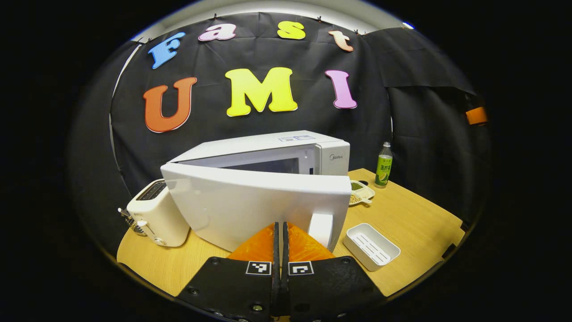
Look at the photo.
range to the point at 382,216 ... 345 millimeters
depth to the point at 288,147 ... 293 millimeters
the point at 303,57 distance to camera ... 629 millimeters
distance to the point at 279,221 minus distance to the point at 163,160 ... -368 millimeters
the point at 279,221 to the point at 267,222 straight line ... 17 millimeters
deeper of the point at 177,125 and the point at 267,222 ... the point at 177,125
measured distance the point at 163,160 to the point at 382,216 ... 959 millimeters
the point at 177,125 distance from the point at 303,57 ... 819 millimeters
